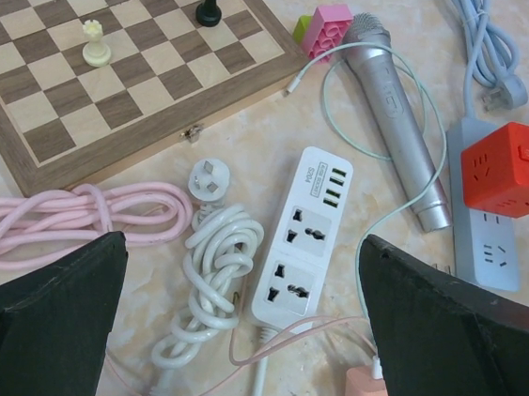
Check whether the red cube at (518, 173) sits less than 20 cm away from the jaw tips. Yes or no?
no
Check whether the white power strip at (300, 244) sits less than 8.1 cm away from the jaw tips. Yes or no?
no
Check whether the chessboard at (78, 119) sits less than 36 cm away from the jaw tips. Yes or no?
yes
